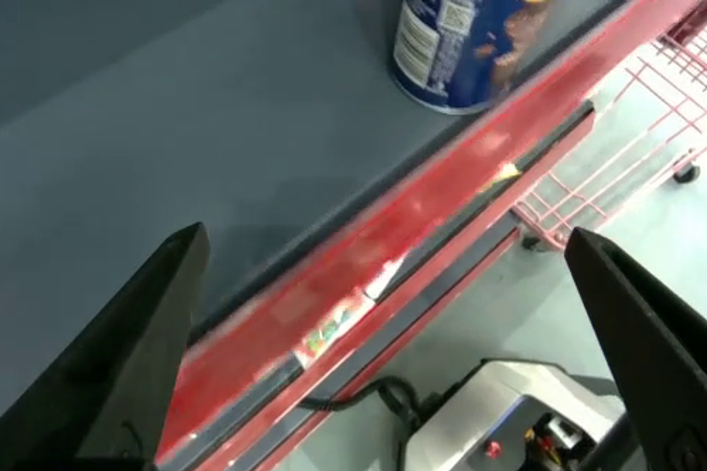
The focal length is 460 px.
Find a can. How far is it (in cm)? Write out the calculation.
Position in the image: (464, 40)
Endpoints: (393, 57), (519, 57)
Apparent span = 519 − 393 = 126 px
Actual span ≈ 5.7 cm
Distance from the camera = focal length × actual span ÷ apparent span = 460 × 5.7 ÷ 126 = 20.8 cm
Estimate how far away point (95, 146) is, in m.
0.212
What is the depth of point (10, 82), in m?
0.221
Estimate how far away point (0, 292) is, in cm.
18.7
